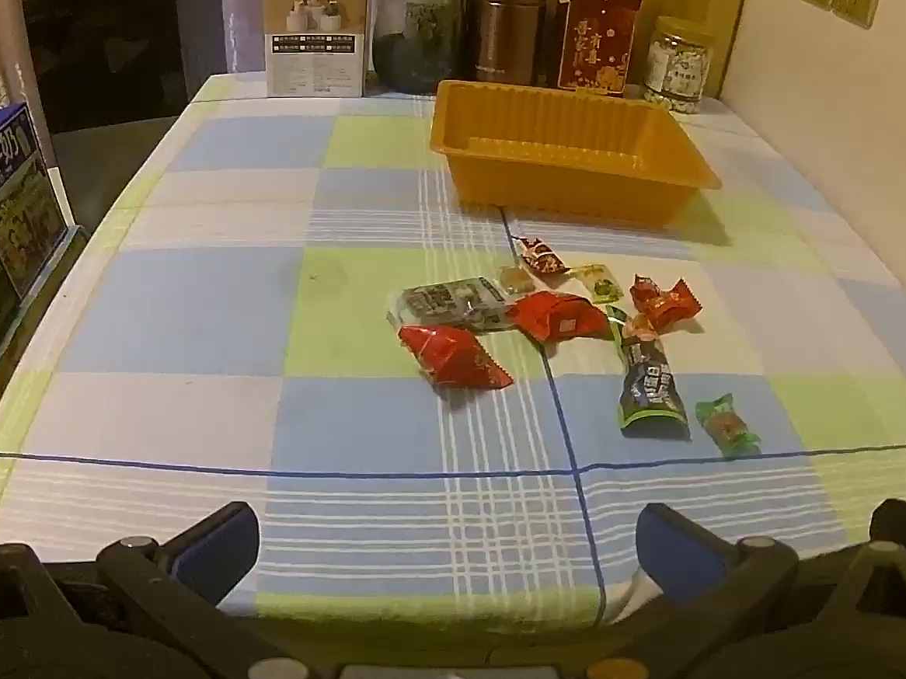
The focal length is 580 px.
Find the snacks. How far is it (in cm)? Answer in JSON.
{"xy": [542, 334], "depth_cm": 38.6}
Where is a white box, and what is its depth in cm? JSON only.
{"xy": [318, 27], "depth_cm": 63.7}
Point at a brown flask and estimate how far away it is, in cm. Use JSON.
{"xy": [507, 23], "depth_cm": 68.4}
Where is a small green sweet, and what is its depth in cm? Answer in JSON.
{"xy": [729, 425], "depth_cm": 34.1}
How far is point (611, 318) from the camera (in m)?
0.400
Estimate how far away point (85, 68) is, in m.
0.772
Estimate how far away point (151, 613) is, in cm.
6.9
